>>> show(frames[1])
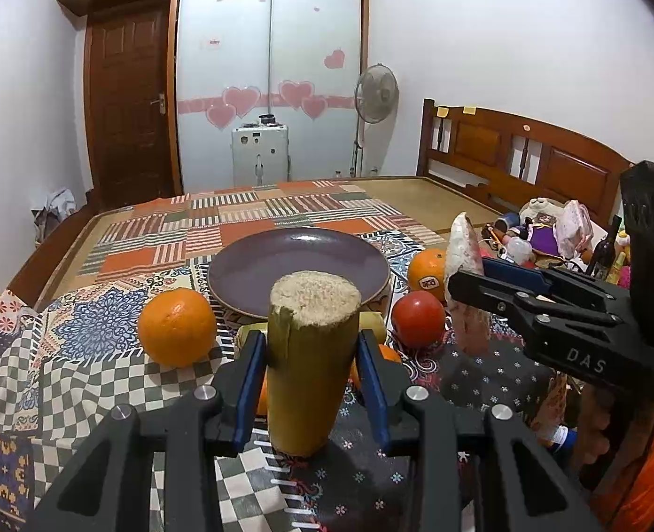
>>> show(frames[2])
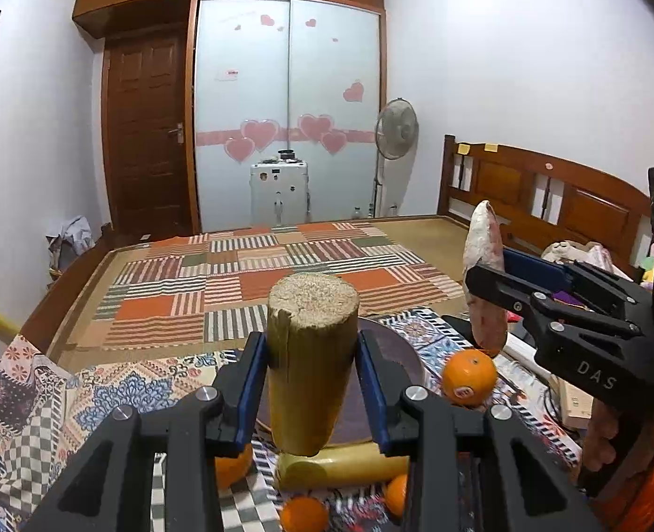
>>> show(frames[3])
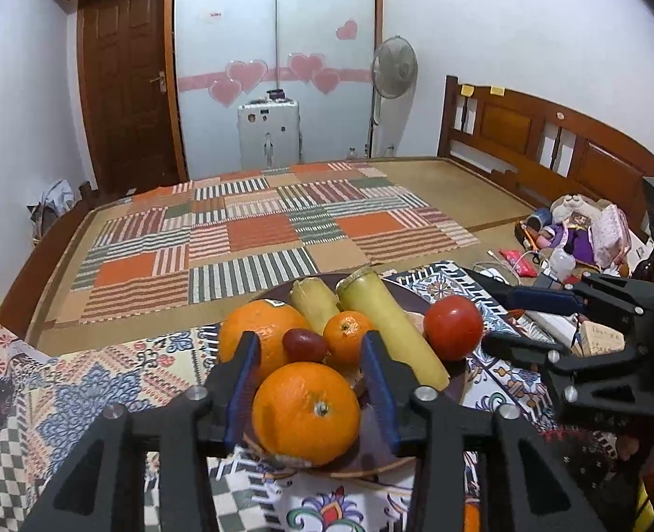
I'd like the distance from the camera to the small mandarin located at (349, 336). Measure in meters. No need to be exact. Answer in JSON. {"estimate_m": 0.17}
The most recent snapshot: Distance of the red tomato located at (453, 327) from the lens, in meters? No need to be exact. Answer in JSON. {"estimate_m": 0.19}
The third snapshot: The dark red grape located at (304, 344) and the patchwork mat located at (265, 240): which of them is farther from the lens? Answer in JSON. {"estimate": "patchwork mat"}
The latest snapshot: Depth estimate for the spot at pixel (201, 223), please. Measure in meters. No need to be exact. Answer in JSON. {"estimate_m": 0.81}
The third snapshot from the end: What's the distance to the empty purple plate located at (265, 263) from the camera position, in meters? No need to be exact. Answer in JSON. {"estimate_m": 0.34}
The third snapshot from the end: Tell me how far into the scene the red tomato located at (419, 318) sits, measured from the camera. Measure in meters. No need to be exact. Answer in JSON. {"estimate_m": 0.22}
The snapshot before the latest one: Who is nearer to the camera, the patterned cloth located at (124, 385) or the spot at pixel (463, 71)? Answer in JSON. {"estimate": "patterned cloth located at (124, 385)"}
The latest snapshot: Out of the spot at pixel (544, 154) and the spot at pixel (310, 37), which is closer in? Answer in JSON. {"estimate": "spot at pixel (544, 154)"}
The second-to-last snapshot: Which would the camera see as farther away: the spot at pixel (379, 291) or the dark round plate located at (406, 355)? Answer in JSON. {"estimate": "spot at pixel (379, 291)"}
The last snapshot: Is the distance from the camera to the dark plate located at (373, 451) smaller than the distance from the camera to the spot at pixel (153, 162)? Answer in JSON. {"estimate": true}
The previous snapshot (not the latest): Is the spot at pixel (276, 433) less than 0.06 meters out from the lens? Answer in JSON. {"estimate": false}
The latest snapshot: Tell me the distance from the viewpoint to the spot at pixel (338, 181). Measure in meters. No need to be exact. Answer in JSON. {"estimate_m": 1.11}
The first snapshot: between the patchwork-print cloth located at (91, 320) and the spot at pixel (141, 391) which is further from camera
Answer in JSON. {"estimate": "patchwork-print cloth located at (91, 320)"}
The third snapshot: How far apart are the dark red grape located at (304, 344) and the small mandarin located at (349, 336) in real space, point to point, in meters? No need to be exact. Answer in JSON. {"estimate_m": 0.03}
